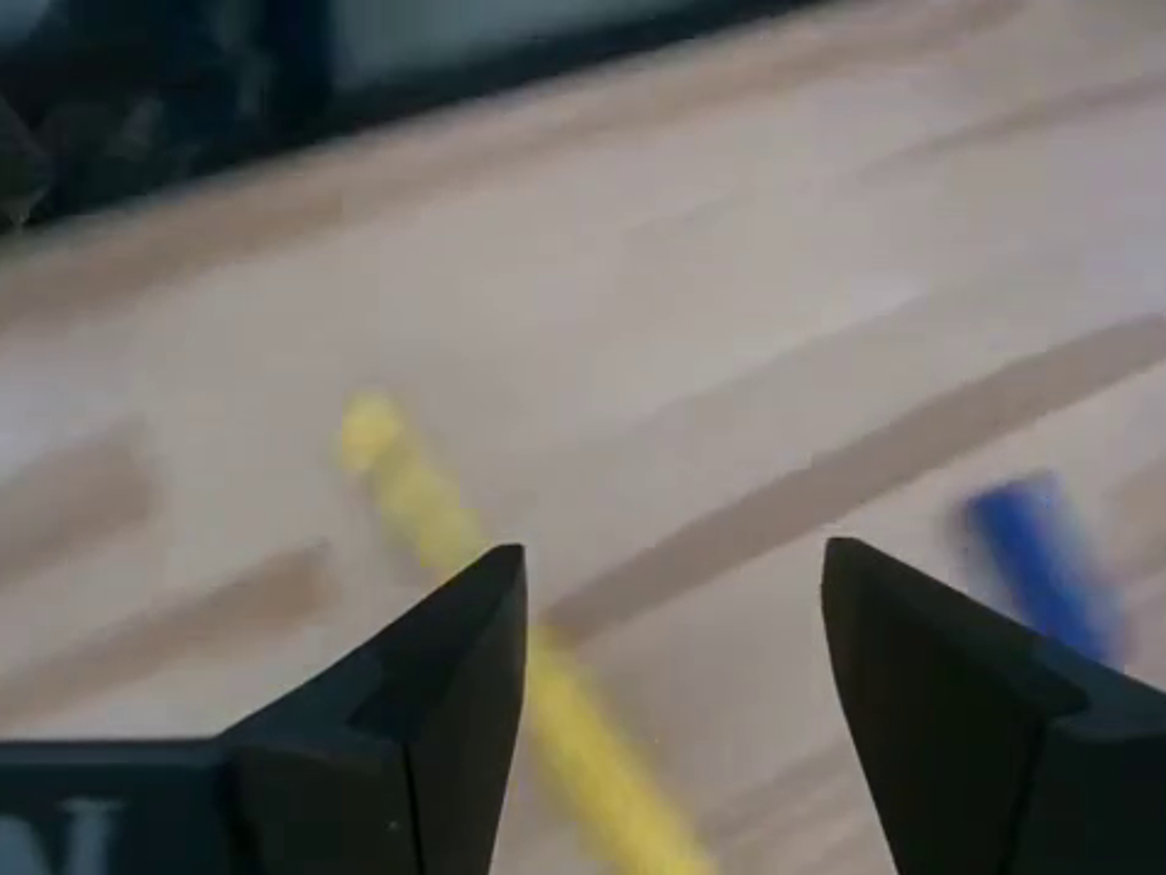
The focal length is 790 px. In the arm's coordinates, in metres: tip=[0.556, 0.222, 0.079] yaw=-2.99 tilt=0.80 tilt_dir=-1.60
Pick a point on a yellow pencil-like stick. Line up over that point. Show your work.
Yellow pencil-like stick: at (634, 822)
Where the gripper would land: (567, 660)
Error right in the picture: about 0.015 m
Error up in the picture: about -0.034 m
Picture right, in the arm's axes = (cos(yaw), sin(yaw)) = (cos(-2.99), sin(-2.99)) = (-0.989, -0.151)
Picture up, in the arm's axes = (-sin(yaw), cos(yaw)) = (0.151, -0.989)
Move = error right * picture right + error up * picture up = 0.015 * (-0.989, -0.151) + (-0.034) * (0.151, -0.989) = (-0.020, 0.031) m
New position = tip + move = (0.556, 0.222) + (-0.020, 0.031) = (0.536, 0.253) m
Distance to move = sqrt((-0.020)^2 + 0.031^2) = 0.037 m
Lined up before moving (within 0.02 m)? 0.037 >= 0.02, so no
